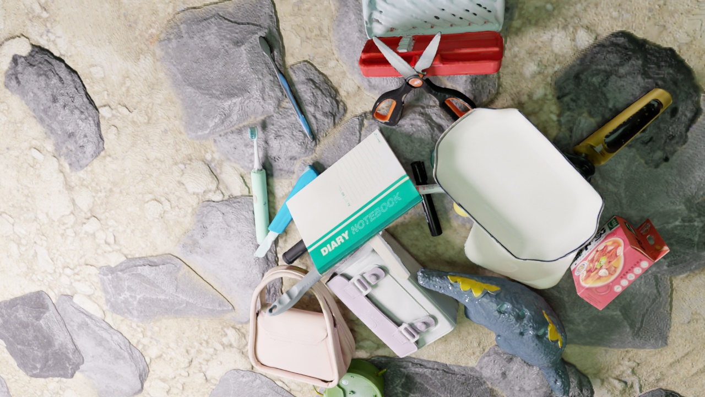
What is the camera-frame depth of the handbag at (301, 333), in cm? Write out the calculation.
Edges: (301, 267), (301, 382)
Real size across the view ≈ 21.2 cm
Apparent size = 382 − 267 = 115 px
Focal length ≈ 510 px
Depth = focal length × real size / apparent size = 510 × 21.2 / 115 = 94.0 cm
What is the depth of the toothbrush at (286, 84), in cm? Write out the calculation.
Edges: (260, 36), (312, 140)
Real size across the view ≈ 19.4 cm
Apparent size = √((312 − 260)² + (140 − 36)²) = 116 px
Depth = focal length × real size / apparent size = 510 × 19.4 / 116 = 85.3 cm
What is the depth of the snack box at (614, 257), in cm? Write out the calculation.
Edges: (576, 293), (654, 226)
Real size across the view ≈ 15.1 cm
Apparent size = √((654 − 576)² + (293 − 226)²) = 103 px
Depth = focal length × real size / apparent size = 510 × 15.1 / 103 = 74.8 cm
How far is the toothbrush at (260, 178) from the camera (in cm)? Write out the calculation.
Edges: (254, 127), (263, 240)
Real size across the view ≈ 20.4 cm
Apparent size = √((263 − 254)² + (240 − 127)²) = 113 px
Depth = focal length × real size / apparent size = 510 × 20.4 / 113 = 92.1 cm
